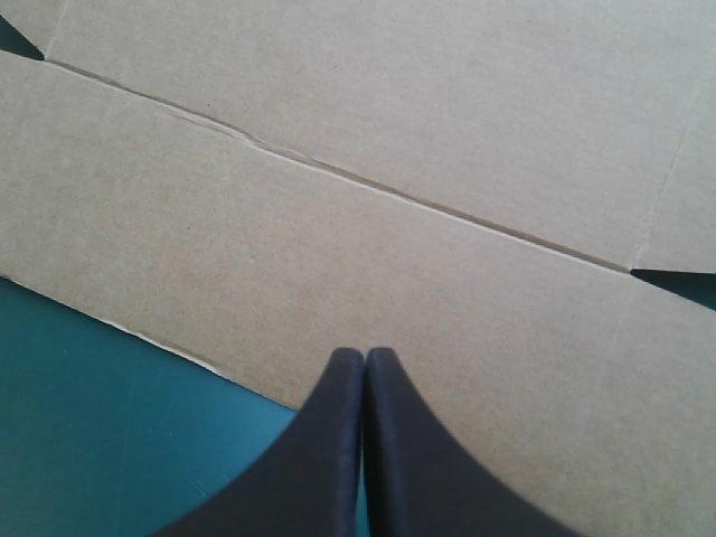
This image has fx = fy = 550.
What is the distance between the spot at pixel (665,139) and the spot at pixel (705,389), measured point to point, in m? 0.107 m
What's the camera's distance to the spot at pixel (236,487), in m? 0.069 m
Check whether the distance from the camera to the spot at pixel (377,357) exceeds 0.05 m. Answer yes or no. Yes
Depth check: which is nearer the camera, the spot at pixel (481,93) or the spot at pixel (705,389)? The spot at pixel (705,389)
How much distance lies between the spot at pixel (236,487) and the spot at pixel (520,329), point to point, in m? 0.172 m
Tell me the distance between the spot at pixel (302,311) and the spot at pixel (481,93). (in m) 0.133 m
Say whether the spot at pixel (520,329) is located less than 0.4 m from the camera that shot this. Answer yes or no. Yes
